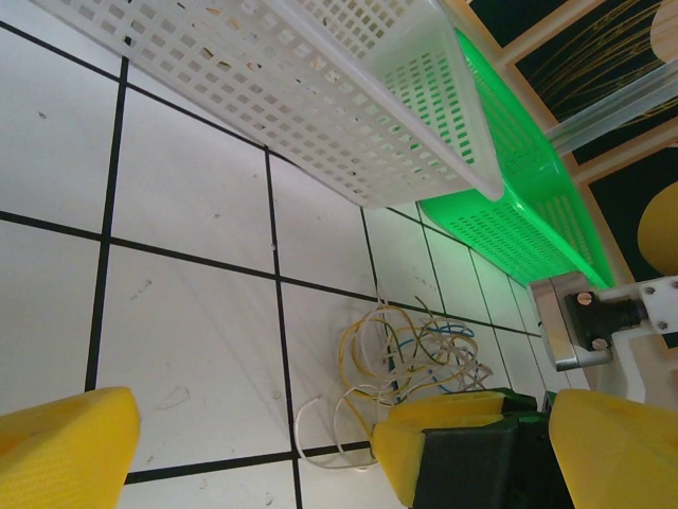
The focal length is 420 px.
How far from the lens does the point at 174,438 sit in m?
0.177

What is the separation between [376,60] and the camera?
446 mm

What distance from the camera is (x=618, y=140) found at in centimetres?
74.8

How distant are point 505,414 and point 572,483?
106 millimetres

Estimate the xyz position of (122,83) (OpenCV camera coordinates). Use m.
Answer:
(-0.120, -0.097, 0.232)

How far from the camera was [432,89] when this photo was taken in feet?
1.299

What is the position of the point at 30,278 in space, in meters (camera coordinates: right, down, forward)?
(-0.120, 0.008, 0.162)

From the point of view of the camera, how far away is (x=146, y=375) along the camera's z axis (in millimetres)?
179

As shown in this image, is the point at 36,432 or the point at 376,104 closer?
the point at 36,432

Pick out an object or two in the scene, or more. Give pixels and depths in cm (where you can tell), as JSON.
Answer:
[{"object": "cables", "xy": [424, 355]}, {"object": "white tiled table", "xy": [180, 308], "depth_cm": 20.4}]

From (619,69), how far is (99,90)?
785 mm

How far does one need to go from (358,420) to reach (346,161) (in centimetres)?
17.1

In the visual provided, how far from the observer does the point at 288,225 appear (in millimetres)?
285

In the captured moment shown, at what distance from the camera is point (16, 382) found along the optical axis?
147 millimetres

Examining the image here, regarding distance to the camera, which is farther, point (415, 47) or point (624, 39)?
point (624, 39)

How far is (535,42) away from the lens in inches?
24.21

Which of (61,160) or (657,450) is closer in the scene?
(657,450)

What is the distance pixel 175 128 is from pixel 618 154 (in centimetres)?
78.7
